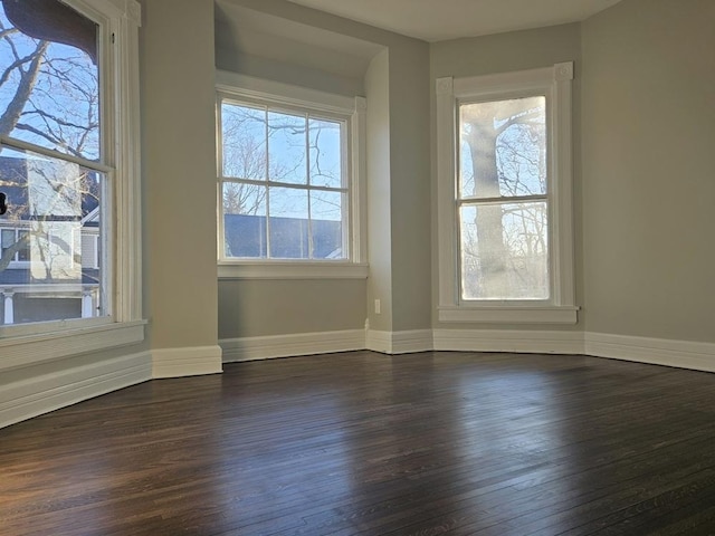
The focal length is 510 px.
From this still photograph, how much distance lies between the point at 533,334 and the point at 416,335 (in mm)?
955

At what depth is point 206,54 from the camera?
134 inches

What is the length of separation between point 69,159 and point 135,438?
5.10 ft

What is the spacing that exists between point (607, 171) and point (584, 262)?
728mm

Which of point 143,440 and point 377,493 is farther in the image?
point 143,440

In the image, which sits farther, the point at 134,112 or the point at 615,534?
the point at 134,112

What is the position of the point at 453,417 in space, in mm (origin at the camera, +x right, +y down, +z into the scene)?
(436, 681, 2340)

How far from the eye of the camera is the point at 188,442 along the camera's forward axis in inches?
79.6

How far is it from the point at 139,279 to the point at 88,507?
6.08 feet

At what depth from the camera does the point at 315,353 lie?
4199 millimetres

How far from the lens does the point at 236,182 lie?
12.9 feet

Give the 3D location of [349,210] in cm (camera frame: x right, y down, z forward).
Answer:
(-7, -50, 444)

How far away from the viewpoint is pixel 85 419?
2.38m

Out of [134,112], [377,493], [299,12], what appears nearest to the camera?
[377,493]

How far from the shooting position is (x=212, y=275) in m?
3.43

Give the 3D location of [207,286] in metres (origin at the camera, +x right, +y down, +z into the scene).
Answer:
(-1.00, 0.12, 3.41)

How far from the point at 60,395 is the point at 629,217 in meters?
3.87

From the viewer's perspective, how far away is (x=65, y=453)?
6.30 feet

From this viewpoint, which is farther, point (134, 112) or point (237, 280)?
point (237, 280)

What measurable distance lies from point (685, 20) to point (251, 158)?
3.21m

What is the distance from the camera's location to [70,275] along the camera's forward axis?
2.74 metres

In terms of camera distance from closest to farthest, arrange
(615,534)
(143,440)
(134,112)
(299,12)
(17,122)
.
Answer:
(615,534), (143,440), (17,122), (134,112), (299,12)

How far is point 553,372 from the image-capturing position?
3354 millimetres
